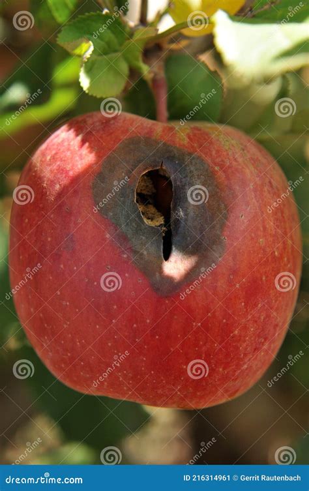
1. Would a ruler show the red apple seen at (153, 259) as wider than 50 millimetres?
Yes
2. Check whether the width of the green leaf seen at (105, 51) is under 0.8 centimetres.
No
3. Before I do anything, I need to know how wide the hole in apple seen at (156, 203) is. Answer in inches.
Just about 0.3 inches.
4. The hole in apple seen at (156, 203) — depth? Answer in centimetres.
Roughly 23.7 centimetres from the viewpoint.
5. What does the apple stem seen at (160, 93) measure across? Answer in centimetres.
0.4 centimetres, roughly.
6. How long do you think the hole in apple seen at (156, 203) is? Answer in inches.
It measures roughly 0.9 inches.
